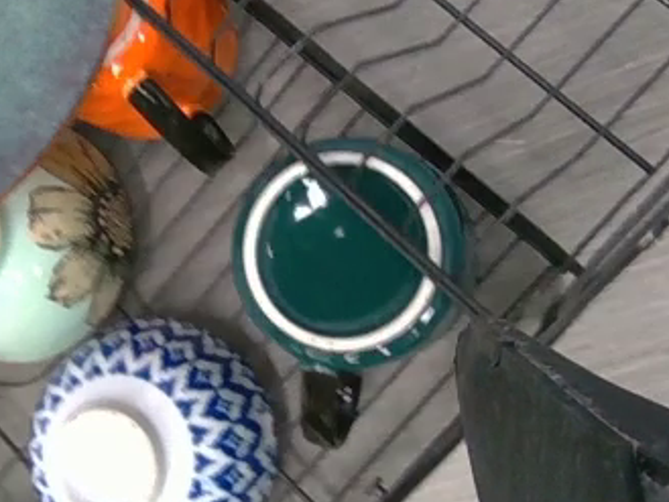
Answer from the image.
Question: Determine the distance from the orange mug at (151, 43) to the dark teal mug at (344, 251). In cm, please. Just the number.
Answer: 11.1

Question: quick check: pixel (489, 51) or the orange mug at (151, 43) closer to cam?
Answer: orange mug at (151, 43)

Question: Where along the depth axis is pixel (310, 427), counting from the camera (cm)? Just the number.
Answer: 34.8

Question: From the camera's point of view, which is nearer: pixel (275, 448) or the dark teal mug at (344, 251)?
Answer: dark teal mug at (344, 251)

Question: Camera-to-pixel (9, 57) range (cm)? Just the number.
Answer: 28.2

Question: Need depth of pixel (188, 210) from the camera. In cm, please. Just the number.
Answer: 43.7

